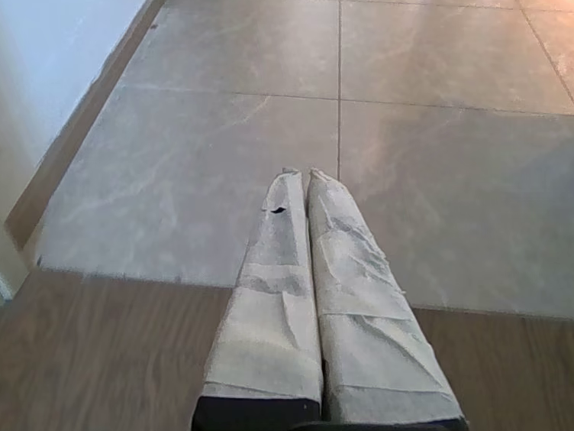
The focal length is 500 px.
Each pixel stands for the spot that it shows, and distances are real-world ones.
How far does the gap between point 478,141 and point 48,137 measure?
980 millimetres

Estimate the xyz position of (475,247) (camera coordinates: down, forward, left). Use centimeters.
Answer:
(6.2, 98.7, -36.3)

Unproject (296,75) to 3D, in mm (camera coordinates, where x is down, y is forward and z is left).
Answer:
(-394, 1397, -24)

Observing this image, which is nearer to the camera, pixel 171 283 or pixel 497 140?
pixel 171 283

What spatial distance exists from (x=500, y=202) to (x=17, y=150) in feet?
3.21

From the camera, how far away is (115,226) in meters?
0.98

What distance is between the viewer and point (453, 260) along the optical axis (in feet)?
3.16

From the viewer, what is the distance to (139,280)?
2.928ft

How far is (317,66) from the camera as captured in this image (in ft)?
4.70

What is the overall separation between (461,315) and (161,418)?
526 mm

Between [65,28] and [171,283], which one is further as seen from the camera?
[65,28]

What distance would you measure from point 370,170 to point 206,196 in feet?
1.22

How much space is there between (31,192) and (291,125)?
0.61 metres

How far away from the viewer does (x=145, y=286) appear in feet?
2.90

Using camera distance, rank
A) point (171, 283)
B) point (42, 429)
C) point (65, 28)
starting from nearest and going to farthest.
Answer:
point (42, 429) → point (171, 283) → point (65, 28)

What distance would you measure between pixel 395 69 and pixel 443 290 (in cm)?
75.6

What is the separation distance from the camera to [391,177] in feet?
3.67

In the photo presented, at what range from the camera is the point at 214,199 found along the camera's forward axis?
41.14 inches

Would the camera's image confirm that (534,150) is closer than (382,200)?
No

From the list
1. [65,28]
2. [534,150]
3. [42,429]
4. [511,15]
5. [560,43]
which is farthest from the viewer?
[511,15]

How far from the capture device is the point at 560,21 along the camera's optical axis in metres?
1.68

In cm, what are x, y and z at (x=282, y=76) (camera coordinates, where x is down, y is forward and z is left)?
(-38.8, 138.9, 1.7)

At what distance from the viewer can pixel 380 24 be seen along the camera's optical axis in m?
1.63
